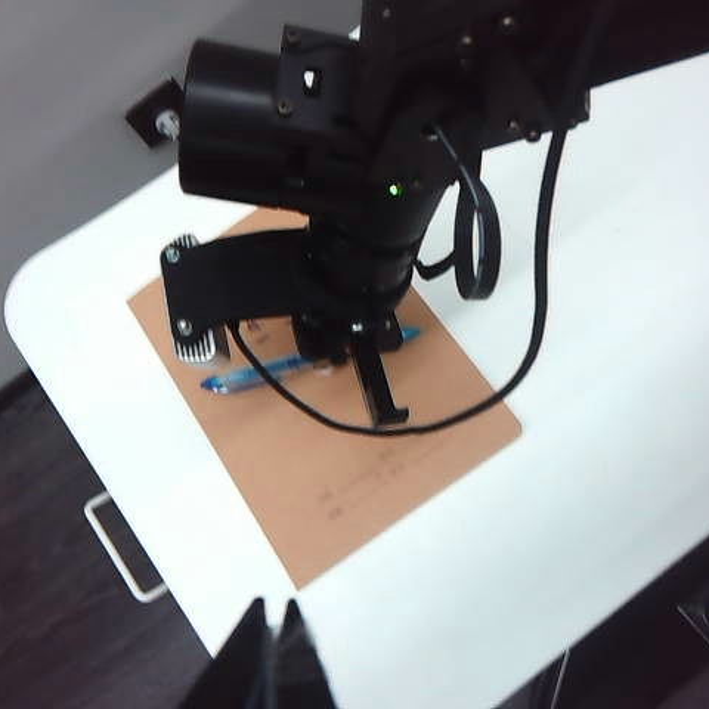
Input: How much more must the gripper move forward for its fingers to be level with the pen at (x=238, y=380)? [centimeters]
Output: 33.8 centimeters.
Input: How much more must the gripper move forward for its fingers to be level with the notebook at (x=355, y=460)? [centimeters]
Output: 29.5 centimeters.
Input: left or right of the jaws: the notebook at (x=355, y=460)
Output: Right.
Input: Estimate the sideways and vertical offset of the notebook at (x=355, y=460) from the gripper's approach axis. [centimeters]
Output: Right: 1.8 centimeters, down: 20.0 centimeters.
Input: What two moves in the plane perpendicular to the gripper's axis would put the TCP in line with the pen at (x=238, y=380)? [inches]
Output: Left: 2.5 inches, down: 6.4 inches.
